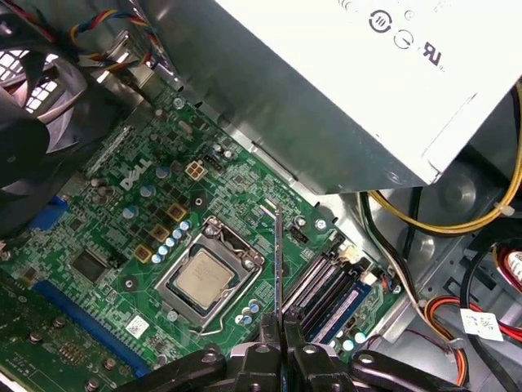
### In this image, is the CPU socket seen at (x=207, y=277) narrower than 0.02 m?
No.

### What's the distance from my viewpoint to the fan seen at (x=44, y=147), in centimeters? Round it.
The z-distance from the camera to the fan seen at (x=44, y=147) is 14 cm.

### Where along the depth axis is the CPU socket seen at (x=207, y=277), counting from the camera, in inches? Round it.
The CPU socket seen at (x=207, y=277) lies at roughly 9 in from the camera.

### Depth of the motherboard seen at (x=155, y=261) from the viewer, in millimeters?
Seen from the camera, the motherboard seen at (x=155, y=261) lies at a depth of 219 mm.

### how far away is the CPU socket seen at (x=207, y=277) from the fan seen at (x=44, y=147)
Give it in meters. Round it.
The segment joining the fan seen at (x=44, y=147) and the CPU socket seen at (x=207, y=277) has a length of 0.13 m.

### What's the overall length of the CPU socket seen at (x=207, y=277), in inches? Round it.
The true length of the CPU socket seen at (x=207, y=277), not its pixel size, is 3 in.

